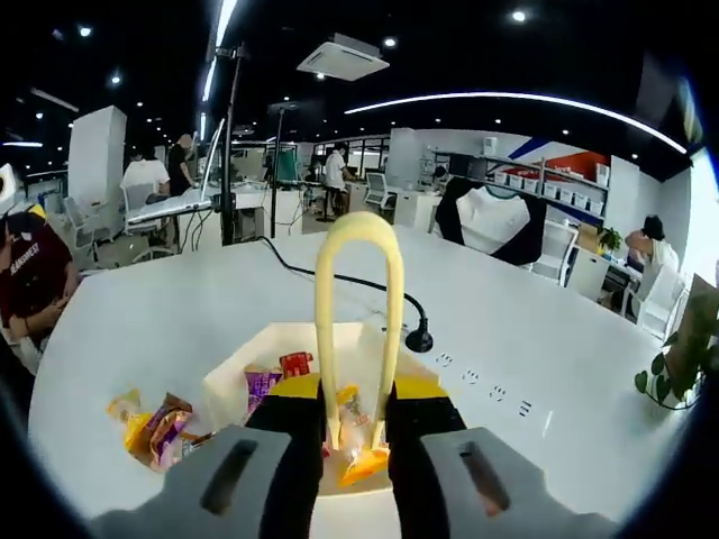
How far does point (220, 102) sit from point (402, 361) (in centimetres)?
529.0

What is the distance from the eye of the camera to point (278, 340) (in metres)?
0.248

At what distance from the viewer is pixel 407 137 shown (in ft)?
16.467

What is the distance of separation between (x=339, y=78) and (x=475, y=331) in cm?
371.0

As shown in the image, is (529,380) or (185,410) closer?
(185,410)

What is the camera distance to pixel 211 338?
0.837ft

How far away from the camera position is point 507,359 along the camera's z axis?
260mm

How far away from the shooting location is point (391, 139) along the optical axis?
5.052m

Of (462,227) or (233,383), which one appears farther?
(462,227)

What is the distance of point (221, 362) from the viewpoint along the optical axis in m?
0.223

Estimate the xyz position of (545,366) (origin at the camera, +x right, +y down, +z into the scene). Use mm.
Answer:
(274, 144, 237)

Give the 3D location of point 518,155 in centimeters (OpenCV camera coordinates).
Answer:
(331.5, -229.7, 359.3)

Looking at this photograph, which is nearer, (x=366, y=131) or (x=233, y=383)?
(x=233, y=383)

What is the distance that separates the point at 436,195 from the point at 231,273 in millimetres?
3508

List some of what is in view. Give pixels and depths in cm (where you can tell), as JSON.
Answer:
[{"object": "plug", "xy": [418, 337], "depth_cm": 27.7}, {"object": "orange-yellow snack packet", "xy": [360, 445]}, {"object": "white container", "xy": [238, 368], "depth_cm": 19.8}]

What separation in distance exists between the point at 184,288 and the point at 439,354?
43.8 centimetres

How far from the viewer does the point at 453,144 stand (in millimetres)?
4526

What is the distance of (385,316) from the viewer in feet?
1.153
